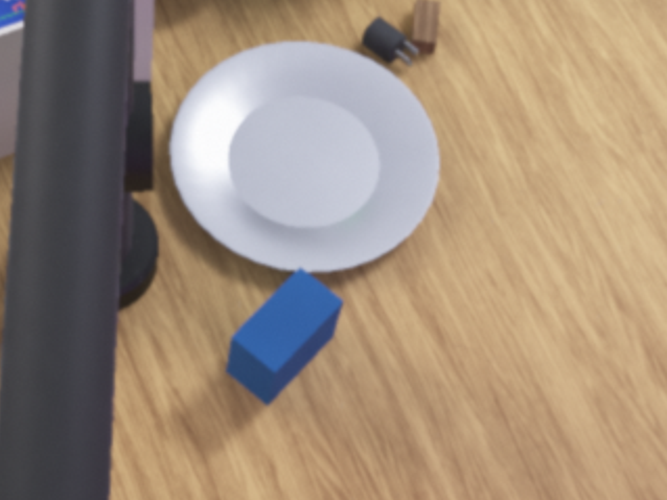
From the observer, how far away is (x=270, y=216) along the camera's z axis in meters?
1.306

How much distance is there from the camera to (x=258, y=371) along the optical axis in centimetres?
119.1

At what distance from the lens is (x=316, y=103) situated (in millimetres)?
1365

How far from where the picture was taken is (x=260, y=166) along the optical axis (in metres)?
1.328

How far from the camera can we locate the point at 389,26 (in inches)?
54.49

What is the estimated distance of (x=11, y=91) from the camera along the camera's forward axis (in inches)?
48.44

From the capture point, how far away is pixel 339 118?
1361 millimetres
